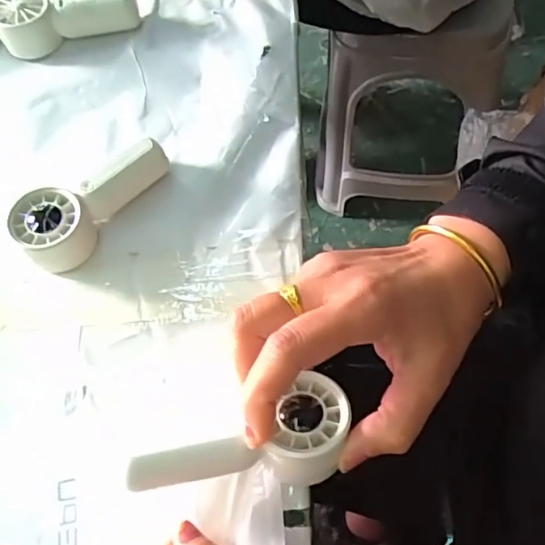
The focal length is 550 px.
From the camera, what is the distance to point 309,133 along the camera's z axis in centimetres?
139.4

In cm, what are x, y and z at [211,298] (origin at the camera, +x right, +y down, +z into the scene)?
(-3.8, 1.6, 34.7)

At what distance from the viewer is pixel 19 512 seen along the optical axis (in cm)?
30.1

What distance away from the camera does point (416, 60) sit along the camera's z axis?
0.84 meters

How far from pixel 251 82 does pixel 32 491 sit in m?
0.31

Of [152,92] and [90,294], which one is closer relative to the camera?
[90,294]

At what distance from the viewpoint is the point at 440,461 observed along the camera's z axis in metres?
0.35

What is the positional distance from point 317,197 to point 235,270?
922 mm

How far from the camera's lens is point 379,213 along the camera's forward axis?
1181mm

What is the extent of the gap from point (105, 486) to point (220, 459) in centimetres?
8.0

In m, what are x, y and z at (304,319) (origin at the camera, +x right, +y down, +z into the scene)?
(0.014, 0.021, 0.246)

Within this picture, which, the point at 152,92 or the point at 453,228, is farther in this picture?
the point at 152,92

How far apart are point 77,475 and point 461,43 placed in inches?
31.34

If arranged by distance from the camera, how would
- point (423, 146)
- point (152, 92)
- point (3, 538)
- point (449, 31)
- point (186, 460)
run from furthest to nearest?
point (423, 146) > point (449, 31) > point (152, 92) > point (3, 538) > point (186, 460)

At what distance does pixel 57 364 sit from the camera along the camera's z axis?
33.7 cm

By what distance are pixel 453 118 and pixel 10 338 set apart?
1187mm

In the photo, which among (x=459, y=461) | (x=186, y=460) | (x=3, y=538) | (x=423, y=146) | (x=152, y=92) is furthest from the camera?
(x=423, y=146)

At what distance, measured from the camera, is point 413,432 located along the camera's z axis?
255 mm

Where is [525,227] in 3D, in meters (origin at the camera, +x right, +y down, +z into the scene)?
(0.137, -0.024, 0.291)

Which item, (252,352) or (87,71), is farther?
(87,71)

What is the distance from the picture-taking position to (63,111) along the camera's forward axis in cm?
42.4

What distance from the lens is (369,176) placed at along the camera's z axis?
107.2 centimetres

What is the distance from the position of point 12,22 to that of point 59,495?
13.90 inches
